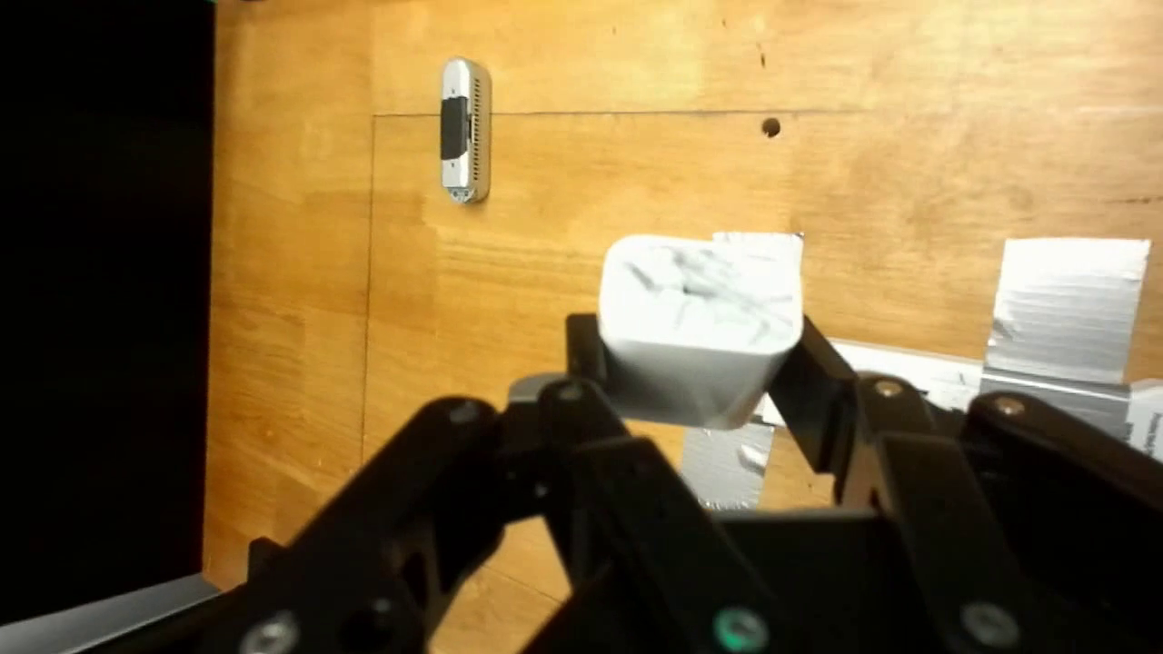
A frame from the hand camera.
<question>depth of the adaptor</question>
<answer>14.6 cm.</answer>
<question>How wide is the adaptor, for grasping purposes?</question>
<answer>4.3 cm.</answer>
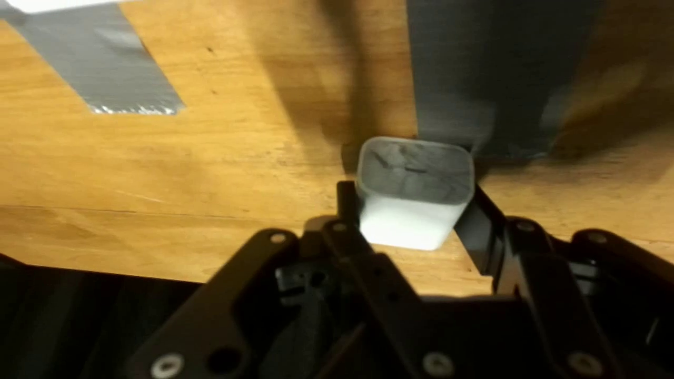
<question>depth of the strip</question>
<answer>14.0 cm.</answer>
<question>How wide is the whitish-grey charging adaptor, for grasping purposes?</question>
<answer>4.1 cm.</answer>
